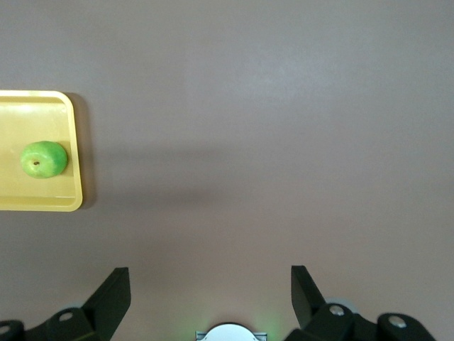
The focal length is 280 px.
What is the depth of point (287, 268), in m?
0.664
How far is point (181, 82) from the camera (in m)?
0.572
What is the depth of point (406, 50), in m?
0.543
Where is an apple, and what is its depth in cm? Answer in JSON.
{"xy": [43, 158], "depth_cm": 54.2}
